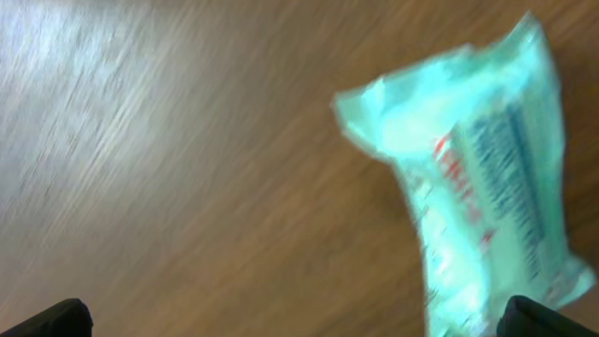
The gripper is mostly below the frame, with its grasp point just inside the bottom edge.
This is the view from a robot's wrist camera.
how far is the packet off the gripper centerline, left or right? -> 48 millimetres to the right.
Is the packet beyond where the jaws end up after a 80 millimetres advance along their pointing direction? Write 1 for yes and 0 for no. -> 0
